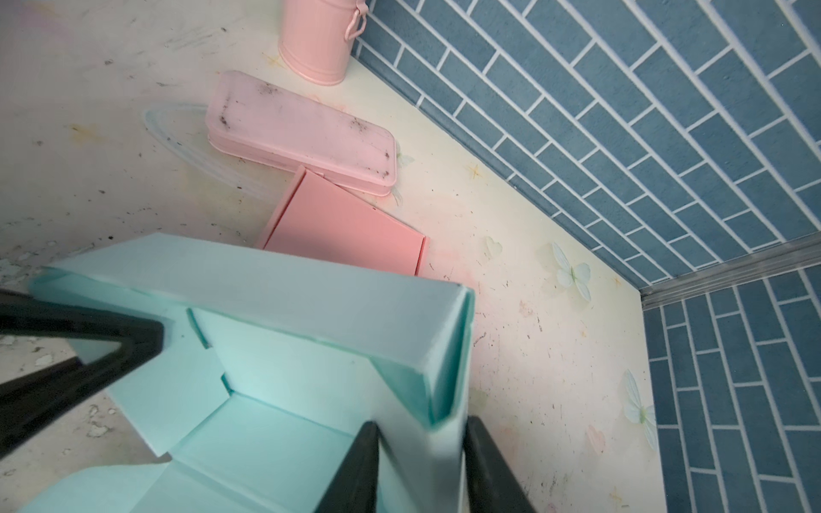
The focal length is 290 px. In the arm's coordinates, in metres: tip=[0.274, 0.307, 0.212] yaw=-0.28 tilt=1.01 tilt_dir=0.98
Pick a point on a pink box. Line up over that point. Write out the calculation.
Pink box: at (323, 225)
Going straight down, the gripper lands at: (414, 434)
Error right in the image ≈ -0.023 m
Error up in the image ≈ 0.166 m
Image right, in the arm's axes = (cos(yaw), sin(yaw)) = (cos(-0.28), sin(-0.28)) = (0.961, -0.276)
Image up, in the arm's axes = (-sin(yaw), cos(yaw)) = (0.276, 0.961)
Move = error right × image right + error up × image up = -0.023 × (0.961, -0.276) + 0.166 × (0.276, 0.961) = (0.024, 0.166) m
Target = tip + move = (0.274, 0.307) + (0.024, 0.166) = (0.298, 0.473) m
Length of the move = √(0.024² + 0.166²) = 0.168 m
Lined up to begin with (within 0.02 m)? 0.168 ≥ 0.02, so no
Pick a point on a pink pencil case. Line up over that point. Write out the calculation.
Pink pencil case: at (272, 127)
Going straight down, the gripper lands at: (414, 434)
Error right in the image ≈ -0.090 m
Error up in the image ≈ 0.272 m
Image right, in the arm's axes = (cos(yaw), sin(yaw)) = (cos(-0.28), sin(-0.28)) = (0.961, -0.276)
Image up, in the arm's axes = (-sin(yaw), cos(yaw)) = (0.276, 0.961)
Move = error right × image right + error up × image up = -0.090 × (0.961, -0.276) + 0.272 × (0.276, 0.961) = (-0.011, 0.286) m
Target = tip + move = (0.274, 0.307) + (-0.011, 0.286) = (0.263, 0.593) m
Length of the move = √((-0.011)² + 0.286²) = 0.286 m
Lined up to begin with (within 0.02 m)? 0.286 ≥ 0.02, so no
